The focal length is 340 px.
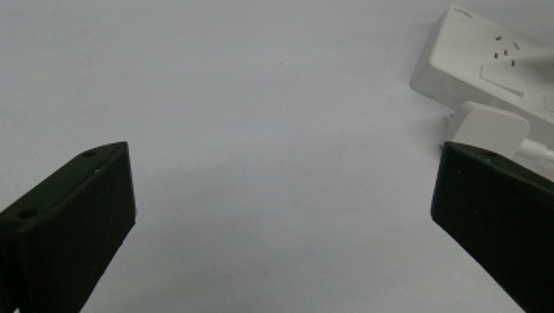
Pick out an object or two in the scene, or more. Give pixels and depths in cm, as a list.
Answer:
- strip (508, 67): 23.8 cm

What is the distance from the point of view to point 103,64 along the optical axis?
0.660ft

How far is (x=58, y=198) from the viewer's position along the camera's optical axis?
2.56 inches

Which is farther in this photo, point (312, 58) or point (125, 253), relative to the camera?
point (312, 58)

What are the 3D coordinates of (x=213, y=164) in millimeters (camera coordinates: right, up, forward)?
(-34, -4, 181)

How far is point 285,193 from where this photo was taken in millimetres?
181

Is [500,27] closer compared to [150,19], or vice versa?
[150,19]

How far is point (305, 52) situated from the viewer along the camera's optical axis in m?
0.243

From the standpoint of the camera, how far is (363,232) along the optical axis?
0.586 feet

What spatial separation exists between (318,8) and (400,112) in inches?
4.40

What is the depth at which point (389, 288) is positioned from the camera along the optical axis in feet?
0.545

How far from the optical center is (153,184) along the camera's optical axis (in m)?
0.169

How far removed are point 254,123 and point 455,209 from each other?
0.127m

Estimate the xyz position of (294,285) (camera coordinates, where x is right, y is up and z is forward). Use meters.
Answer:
(0.008, -0.060, 0.158)

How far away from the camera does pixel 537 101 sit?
225mm

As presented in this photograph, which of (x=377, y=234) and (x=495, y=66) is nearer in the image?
(x=377, y=234)

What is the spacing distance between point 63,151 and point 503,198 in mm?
185

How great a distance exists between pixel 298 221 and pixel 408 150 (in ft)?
0.294
